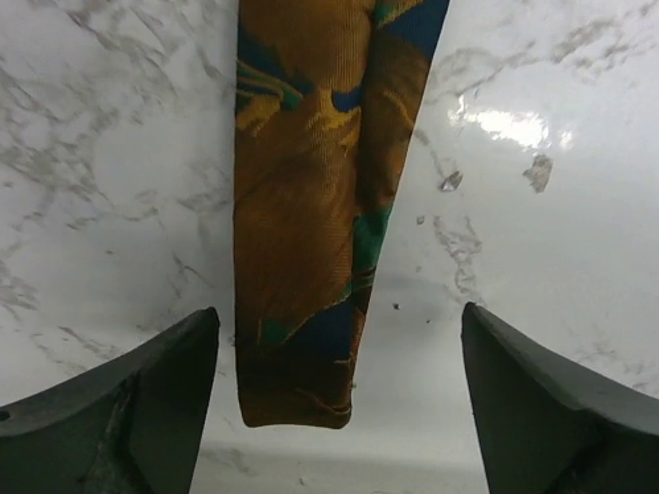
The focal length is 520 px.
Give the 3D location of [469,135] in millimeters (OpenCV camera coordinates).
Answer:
(38, -30, 139)

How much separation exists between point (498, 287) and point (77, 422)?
5.01 inches

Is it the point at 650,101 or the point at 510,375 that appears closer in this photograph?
the point at 510,375

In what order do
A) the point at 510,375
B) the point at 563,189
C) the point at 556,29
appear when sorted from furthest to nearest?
1. the point at 563,189
2. the point at 556,29
3. the point at 510,375

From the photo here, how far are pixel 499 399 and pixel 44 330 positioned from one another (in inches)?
5.55

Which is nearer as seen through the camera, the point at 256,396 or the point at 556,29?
the point at 556,29

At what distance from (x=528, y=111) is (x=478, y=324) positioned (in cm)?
5.8

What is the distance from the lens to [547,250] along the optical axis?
157 mm

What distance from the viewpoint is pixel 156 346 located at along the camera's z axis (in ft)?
0.363

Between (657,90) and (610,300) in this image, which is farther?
(610,300)

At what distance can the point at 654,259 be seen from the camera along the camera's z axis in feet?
0.523

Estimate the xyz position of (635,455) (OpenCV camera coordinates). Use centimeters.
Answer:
(3.6, 2.5, 5.9)

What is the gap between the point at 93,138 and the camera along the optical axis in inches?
5.43

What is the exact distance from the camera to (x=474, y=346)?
0.134m

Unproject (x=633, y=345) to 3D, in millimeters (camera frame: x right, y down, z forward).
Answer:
(106, 34, 176)

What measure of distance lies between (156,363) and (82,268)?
0.071 m

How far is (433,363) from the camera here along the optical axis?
0.584 ft

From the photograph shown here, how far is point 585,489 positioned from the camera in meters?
0.072

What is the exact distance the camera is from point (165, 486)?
0.106 meters

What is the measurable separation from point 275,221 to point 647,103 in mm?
104

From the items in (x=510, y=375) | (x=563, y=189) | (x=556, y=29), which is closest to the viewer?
(x=510, y=375)

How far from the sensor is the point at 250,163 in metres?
0.127

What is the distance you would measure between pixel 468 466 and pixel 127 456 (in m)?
0.156
